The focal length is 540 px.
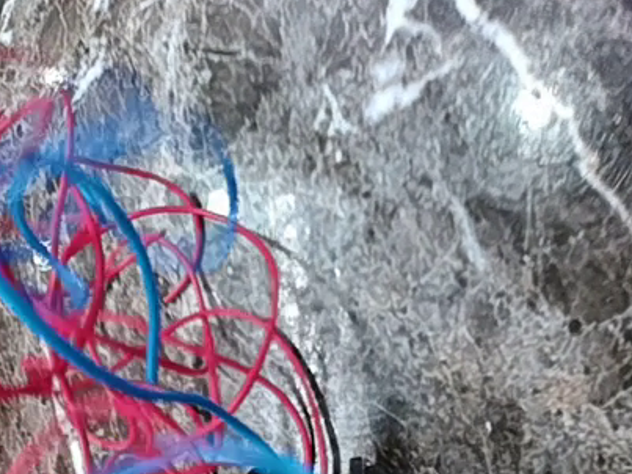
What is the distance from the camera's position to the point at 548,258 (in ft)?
0.359

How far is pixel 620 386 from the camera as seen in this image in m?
0.097

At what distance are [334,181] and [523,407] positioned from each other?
7.0 centimetres

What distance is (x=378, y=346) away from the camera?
121mm

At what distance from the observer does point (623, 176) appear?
0.106 metres

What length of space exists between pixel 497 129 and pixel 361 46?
1.80 inches

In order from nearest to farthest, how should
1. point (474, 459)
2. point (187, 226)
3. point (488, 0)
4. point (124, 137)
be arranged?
point (474, 459) → point (488, 0) → point (187, 226) → point (124, 137)

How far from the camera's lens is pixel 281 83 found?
149mm

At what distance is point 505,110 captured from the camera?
120 millimetres

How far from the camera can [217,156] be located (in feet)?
0.500

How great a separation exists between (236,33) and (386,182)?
74 millimetres

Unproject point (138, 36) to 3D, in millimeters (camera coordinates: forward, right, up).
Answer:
(183, -66, 74)

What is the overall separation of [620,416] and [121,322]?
0.134m

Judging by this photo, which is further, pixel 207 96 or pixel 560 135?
pixel 207 96

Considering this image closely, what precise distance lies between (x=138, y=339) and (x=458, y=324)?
0.090 metres

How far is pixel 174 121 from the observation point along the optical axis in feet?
0.535

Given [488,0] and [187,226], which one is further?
[187,226]

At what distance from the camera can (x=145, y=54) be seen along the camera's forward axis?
178 mm

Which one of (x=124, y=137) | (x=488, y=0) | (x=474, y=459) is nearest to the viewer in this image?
(x=474, y=459)

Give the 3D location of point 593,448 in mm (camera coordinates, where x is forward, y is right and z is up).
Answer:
(96, 57, -44)

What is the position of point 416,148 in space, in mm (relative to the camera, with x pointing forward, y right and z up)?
(128, 24, 21)

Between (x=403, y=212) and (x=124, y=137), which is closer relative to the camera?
(x=403, y=212)

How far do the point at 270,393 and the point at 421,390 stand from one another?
3.8 centimetres
